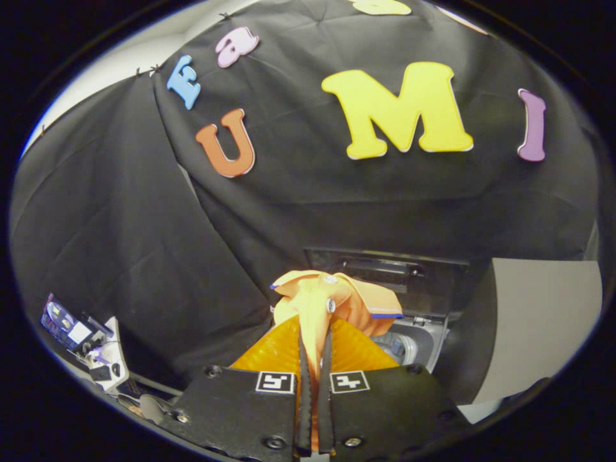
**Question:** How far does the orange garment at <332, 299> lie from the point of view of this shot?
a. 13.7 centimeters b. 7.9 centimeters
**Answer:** a

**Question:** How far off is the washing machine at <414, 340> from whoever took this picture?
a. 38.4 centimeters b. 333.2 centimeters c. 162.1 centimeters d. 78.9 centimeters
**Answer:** a

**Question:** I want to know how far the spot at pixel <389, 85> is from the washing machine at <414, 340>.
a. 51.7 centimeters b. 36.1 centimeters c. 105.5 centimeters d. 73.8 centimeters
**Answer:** d

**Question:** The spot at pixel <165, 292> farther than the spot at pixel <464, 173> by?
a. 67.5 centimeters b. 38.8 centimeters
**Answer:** b

